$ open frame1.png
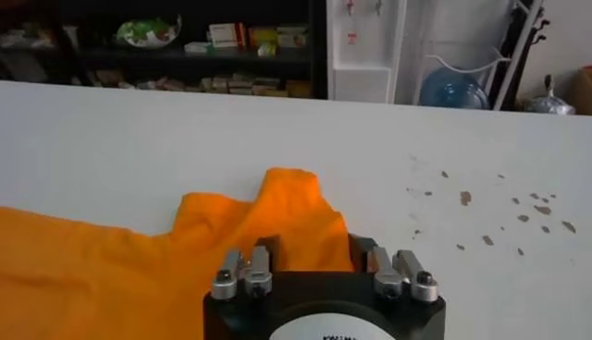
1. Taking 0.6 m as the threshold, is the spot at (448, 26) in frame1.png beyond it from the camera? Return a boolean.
True
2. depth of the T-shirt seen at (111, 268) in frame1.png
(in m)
0.226 m.
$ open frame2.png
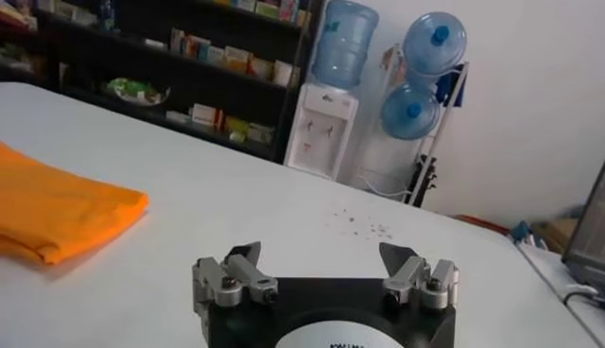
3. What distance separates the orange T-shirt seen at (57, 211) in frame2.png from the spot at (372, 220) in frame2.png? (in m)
0.464 m.
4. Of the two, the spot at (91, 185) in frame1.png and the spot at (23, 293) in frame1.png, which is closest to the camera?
The spot at (23, 293) in frame1.png.
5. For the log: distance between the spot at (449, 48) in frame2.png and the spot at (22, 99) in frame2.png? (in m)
1.444 m.
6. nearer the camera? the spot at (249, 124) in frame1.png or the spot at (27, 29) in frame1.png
The spot at (249, 124) in frame1.png.
